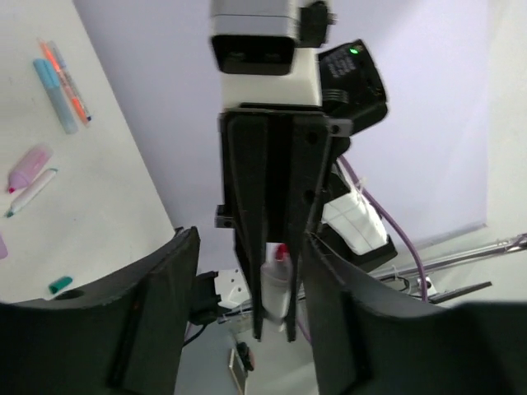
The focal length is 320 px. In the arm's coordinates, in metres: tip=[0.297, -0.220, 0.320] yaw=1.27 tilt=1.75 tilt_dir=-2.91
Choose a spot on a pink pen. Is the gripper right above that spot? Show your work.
Pink pen: pixel (34, 160)
Going straight down, the gripper lands: left of the image
Offset right in the image ≈ -0.082 m, ignoring height (the point only appears right of the landing spot because of the viewpoint)
Offset up in the image ≈ 0.281 m
Image right, in the arm's axes = (cos(yaw), sin(yaw)) = (cos(1.27), sin(1.27)) = (0.296, 0.955)
Image up, in the arm's axes = (-sin(yaw), cos(yaw)) = (-0.955, 0.296)
Move = offset right × image right + offset up × image up = -0.082 × (0.296, 0.955) + 0.281 × (-0.955, 0.296) = (-0.293, 0.005) m
New position = tip + move = (0.297, -0.220) + (-0.293, 0.005) = (0.004, -0.215) m
Length of the move = √((-0.293)² + 0.005²) = 0.293 m
Lined up (within 0.02 m)? 0.293 ≥ 0.02, so no
